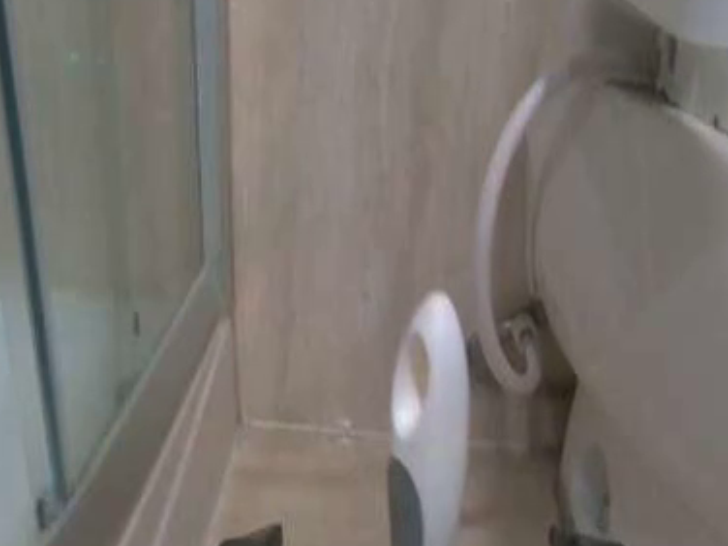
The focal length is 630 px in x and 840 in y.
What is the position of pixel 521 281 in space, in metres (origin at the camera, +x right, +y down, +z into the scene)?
(0.190, 0.008, 0.757)

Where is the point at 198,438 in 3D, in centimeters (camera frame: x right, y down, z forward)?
(-18.7, 14.0, 70.8)

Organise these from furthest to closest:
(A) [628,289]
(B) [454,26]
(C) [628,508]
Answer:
(B) [454,26] → (C) [628,508] → (A) [628,289]

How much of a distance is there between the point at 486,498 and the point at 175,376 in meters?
0.40

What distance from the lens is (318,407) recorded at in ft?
2.69

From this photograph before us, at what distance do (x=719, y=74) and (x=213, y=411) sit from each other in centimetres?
58.3

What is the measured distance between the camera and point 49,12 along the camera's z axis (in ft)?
1.44

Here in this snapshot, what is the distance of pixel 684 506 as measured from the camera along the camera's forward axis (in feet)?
1.57

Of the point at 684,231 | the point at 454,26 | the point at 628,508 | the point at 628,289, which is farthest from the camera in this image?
the point at 454,26

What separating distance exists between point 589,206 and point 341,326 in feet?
1.19

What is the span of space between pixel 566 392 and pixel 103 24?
1.993 ft

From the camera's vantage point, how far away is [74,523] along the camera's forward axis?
474 mm

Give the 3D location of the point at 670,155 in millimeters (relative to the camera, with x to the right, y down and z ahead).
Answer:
(200, -57, 407)

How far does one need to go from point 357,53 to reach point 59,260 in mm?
403

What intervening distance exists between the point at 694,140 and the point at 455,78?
1.234 ft

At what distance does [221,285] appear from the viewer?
79.5cm

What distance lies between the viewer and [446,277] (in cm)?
78.0

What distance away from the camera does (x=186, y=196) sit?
2.431ft

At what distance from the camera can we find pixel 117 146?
557mm

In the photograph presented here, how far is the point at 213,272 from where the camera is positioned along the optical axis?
78.0cm

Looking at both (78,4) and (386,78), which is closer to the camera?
(78,4)

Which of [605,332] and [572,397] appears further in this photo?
[572,397]

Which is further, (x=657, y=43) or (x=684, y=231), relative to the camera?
(x=657, y=43)
